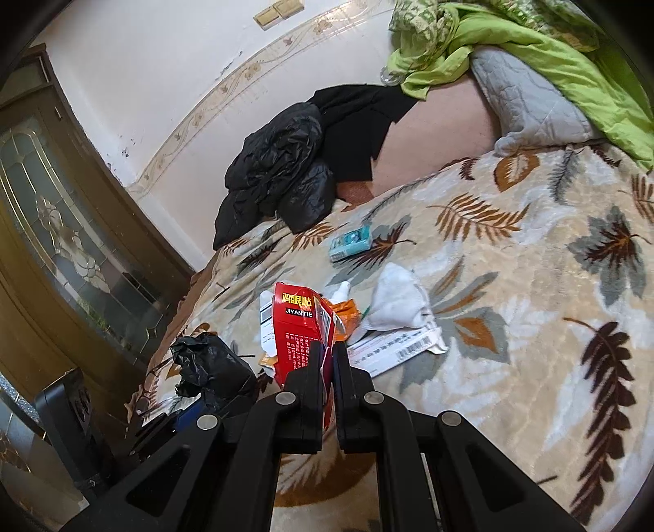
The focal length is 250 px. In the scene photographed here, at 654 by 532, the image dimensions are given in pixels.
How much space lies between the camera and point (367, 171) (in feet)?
1.868

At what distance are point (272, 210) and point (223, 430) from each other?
64.7cm

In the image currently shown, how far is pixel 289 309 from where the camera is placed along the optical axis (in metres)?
0.139

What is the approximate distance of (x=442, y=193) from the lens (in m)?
0.409

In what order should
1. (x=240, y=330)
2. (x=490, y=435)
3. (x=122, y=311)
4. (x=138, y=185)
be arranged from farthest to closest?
(x=138, y=185)
(x=122, y=311)
(x=240, y=330)
(x=490, y=435)

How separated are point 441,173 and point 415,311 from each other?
0.420m

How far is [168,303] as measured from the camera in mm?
1004

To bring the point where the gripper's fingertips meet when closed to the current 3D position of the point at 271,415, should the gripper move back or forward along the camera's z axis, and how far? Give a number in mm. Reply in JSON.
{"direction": "back", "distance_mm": 58}

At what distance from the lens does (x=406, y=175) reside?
0.547 meters

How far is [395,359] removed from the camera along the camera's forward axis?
0.212 m

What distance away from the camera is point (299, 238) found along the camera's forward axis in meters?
0.567

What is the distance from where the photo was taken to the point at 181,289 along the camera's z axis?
1087mm

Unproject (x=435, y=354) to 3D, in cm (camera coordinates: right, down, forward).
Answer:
(10.7, 6.7, 21.2)

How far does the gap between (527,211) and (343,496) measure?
0.395m

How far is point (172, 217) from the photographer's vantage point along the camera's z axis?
107.8 cm

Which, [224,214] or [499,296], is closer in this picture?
[499,296]

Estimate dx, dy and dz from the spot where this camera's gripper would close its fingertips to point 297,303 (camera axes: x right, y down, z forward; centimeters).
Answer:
(-1.5, -2.5, 1.1)

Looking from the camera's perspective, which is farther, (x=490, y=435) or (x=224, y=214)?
(x=224, y=214)

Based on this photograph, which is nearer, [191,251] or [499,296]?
[499,296]

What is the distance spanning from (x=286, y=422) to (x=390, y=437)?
34mm

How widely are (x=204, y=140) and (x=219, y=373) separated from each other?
1004 millimetres

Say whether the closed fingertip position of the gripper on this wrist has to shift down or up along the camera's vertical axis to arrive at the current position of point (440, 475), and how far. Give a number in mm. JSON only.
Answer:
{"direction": "down", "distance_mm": 20}

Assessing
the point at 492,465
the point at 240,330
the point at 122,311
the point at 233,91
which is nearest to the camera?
the point at 492,465

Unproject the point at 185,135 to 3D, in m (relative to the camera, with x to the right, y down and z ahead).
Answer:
(-0.571, -0.616, 0.802)

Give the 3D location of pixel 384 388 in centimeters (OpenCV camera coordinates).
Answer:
(5.8, 9.9, 21.5)

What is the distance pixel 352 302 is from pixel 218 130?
3.036ft

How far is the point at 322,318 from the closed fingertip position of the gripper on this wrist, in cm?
1.8
